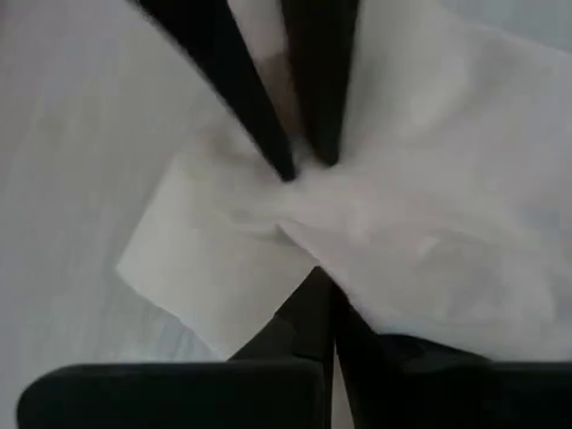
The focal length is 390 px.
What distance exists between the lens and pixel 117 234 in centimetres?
16.2

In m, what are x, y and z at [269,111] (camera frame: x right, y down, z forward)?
(-0.004, -0.024, 0.091)

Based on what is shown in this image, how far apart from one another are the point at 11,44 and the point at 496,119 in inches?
11.23

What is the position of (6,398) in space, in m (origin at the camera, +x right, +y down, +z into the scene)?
(-0.113, 0.075, 0.157)

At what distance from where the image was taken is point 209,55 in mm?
77

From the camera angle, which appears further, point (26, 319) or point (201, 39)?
point (26, 319)

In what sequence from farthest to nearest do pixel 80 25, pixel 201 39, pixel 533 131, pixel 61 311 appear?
1. pixel 80 25
2. pixel 61 311
3. pixel 533 131
4. pixel 201 39

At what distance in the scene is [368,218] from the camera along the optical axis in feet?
0.378

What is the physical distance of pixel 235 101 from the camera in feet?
0.280

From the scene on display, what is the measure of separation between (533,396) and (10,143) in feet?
0.844

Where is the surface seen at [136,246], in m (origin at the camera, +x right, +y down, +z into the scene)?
(-0.059, 0.012, 0.153)

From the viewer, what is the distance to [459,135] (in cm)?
11.3

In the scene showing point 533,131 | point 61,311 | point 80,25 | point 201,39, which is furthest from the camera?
point 80,25

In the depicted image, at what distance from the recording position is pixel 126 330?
5.68 inches

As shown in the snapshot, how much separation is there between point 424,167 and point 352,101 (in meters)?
0.035

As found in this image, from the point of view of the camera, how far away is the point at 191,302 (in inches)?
5.30

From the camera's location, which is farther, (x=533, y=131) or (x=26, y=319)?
(x=26, y=319)

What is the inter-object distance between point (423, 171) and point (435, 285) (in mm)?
34

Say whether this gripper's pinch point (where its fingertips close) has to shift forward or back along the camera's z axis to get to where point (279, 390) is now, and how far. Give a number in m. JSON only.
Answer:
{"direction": "back", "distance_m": 0.074}

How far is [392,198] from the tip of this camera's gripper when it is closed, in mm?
32

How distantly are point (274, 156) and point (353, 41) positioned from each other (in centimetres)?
3.3

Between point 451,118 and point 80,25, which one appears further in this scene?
point 80,25

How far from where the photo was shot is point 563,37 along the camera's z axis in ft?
0.379

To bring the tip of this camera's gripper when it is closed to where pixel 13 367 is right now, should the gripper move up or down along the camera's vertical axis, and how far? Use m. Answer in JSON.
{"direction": "down", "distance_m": 0.044}

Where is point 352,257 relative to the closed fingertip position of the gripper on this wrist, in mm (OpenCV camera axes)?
(7, -7, 4)

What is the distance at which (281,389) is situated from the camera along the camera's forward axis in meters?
0.035

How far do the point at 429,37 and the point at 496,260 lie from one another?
0.075 metres
